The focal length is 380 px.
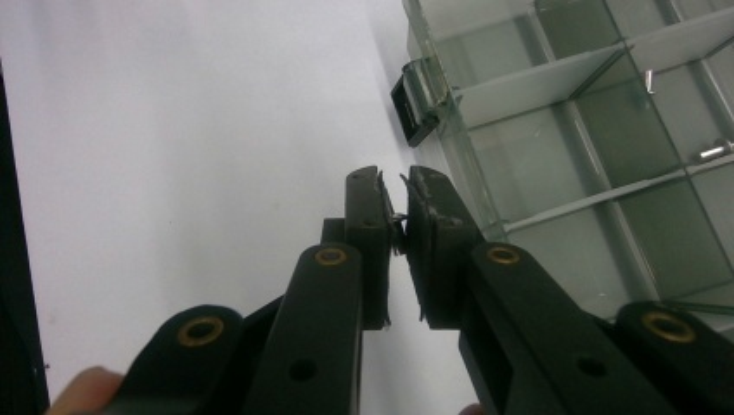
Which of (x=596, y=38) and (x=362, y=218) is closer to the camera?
(x=362, y=218)

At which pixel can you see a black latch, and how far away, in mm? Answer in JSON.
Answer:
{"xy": [414, 108], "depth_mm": 148}

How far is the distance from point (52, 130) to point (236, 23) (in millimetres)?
105

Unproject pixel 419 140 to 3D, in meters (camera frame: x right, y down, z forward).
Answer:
(0.023, -0.028, 0.159)

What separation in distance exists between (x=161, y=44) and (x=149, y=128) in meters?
0.045

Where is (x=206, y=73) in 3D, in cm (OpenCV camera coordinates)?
(-7.8, -6.6, 18.4)

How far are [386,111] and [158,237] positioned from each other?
121 mm

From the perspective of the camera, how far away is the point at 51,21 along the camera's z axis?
0.194m

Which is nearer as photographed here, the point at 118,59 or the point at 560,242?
the point at 560,242

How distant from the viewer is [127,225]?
17.4 cm

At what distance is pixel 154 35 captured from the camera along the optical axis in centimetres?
19.0

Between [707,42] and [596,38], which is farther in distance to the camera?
[596,38]

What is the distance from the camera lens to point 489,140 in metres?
0.169

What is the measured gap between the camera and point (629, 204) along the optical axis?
15.8 centimetres

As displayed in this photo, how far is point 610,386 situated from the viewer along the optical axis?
0.046 metres

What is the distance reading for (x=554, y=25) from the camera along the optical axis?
17.5 cm

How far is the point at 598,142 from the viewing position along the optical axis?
162mm

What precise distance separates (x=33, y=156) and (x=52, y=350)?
0.093m
